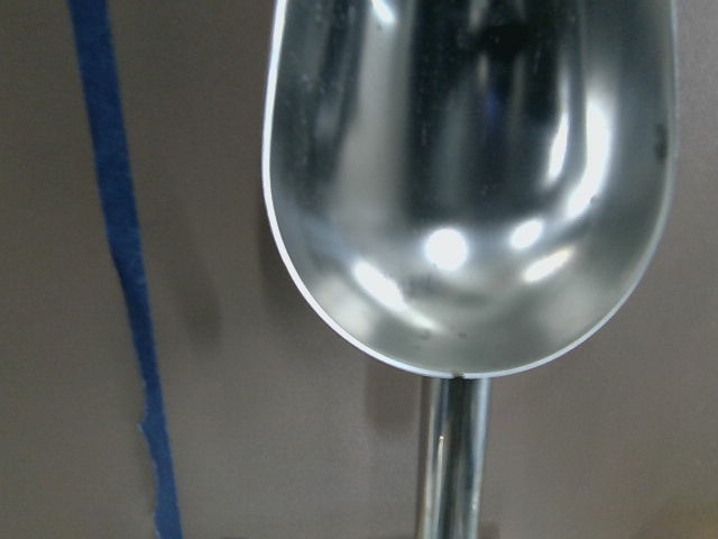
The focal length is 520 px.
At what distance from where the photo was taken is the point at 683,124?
163 mm

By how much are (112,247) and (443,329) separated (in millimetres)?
102

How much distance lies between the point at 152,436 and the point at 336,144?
0.407 feet

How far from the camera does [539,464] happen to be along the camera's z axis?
0.693 ft

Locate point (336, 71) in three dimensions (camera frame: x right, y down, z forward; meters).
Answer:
(-0.006, -0.052, 0.138)

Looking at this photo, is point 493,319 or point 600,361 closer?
point 493,319

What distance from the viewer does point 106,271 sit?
6.33 inches

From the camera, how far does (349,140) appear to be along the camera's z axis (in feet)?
0.468

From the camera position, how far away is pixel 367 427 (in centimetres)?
19.5

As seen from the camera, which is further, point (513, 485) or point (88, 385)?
point (513, 485)

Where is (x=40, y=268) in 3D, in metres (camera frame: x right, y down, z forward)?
(-0.098, 0.000, 0.158)

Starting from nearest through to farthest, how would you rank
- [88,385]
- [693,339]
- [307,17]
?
[307,17] < [88,385] < [693,339]

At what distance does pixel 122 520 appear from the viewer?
19.9 centimetres

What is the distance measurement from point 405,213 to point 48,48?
0.104 meters

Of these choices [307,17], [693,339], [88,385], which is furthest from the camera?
[693,339]

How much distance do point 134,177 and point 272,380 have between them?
81mm

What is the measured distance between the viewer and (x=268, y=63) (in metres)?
0.143

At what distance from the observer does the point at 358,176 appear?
144 mm

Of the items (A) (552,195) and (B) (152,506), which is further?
(B) (152,506)

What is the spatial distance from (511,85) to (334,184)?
5.6 centimetres

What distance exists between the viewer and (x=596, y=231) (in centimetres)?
15.1

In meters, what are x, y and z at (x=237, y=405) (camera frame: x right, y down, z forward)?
(-0.044, 0.049, 0.185)

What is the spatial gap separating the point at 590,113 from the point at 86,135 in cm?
14.3
